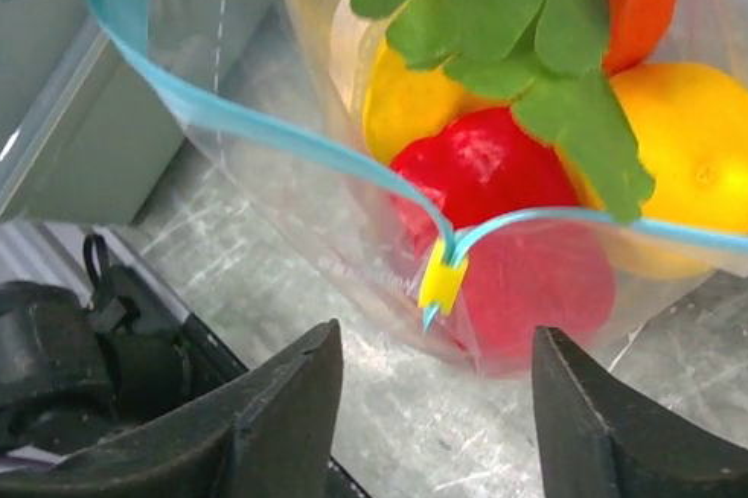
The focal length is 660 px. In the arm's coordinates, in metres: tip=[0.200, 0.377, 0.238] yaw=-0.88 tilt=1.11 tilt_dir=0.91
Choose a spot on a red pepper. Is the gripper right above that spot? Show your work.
Red pepper: at (485, 171)
Where the gripper would land: (629, 366)
Gap right in the picture ≈ -0.008 m
Gap up in the picture ≈ 0.055 m
Picture right, in the arm's axes = (cos(yaw), sin(yaw)) = (cos(-0.88), sin(-0.88)) = (0.637, -0.771)
Picture up, in the arm's axes = (-sin(yaw), cos(yaw)) = (0.771, 0.637)
Move = gap right × picture right + gap up × picture up = -0.008 × (0.637, -0.771) + 0.055 × (0.771, 0.637) = (0.037, 0.041) m
Goal = tip + move = (0.200, 0.377) + (0.037, 0.041) = (0.237, 0.418) m
Length of the move = √(0.037² + 0.041²) = 0.055 m
Lined up (within 0.02 m)? 0.055 ≥ 0.02, so no
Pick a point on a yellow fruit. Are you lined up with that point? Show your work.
Yellow fruit: at (416, 99)
Where the gripper would land: (629, 366)
Gap right in the picture ≈ -0.031 m
Gap up in the picture ≈ 0.082 m
Picture right, in the arm's axes = (cos(yaw), sin(yaw)) = (cos(-0.88), sin(-0.88)) = (0.637, -0.771)
Picture up, in the arm's axes = (-sin(yaw), cos(yaw)) = (0.771, 0.637)
Move = gap right × picture right + gap up × picture up = -0.031 × (0.637, -0.771) + 0.082 × (0.771, 0.637) = (0.043, 0.076) m
Goal = tip + move = (0.200, 0.377) + (0.043, 0.076) = (0.243, 0.453) m
Length of the move = √(0.043² + 0.076²) = 0.087 m
Lined up (within 0.02 m)? 0.087 ≥ 0.02, so no
